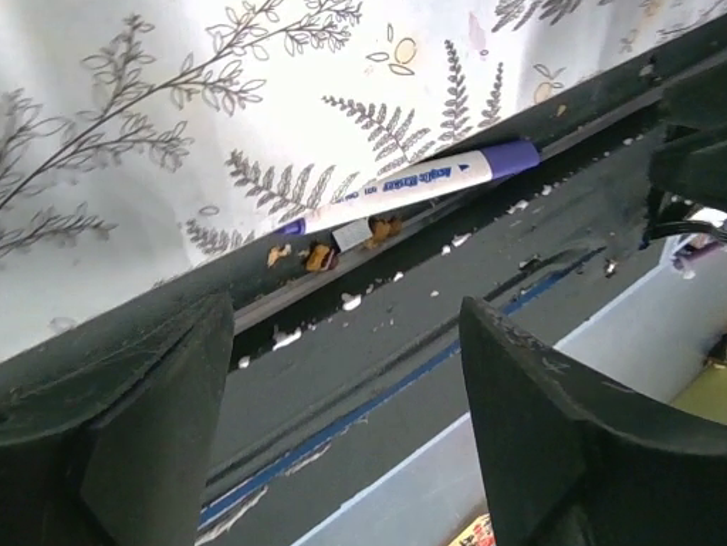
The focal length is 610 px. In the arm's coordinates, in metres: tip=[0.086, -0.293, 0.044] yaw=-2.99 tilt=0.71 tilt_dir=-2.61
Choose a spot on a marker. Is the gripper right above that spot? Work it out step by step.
Marker: at (435, 177)
Spot straight below the gripper: (269, 244)
Gap right in the image: about 0.072 m
Gap up in the image: about -0.009 m (measured in the arm's xy plane; from this camera angle, the point appears above the landing spot)
Image right, in the arm's axes = (cos(yaw), sin(yaw)) = (cos(-2.99), sin(-2.99)) = (-0.989, -0.151)
Image up, in the arm's axes = (-sin(yaw), cos(yaw)) = (0.151, -0.989)
Move = gap right * image right + gap up * image up = 0.072 * (-0.989, -0.151) + (-0.009) * (0.151, -0.989) = (-0.073, -0.002) m
Goal = tip + move = (0.086, -0.293) + (-0.073, -0.002) = (0.013, -0.295) m
Distance to move = sqrt((-0.073)^2 + (-0.002)^2) = 0.073 m
Lined up (within 0.02 m)? 0.073 >= 0.02, so no
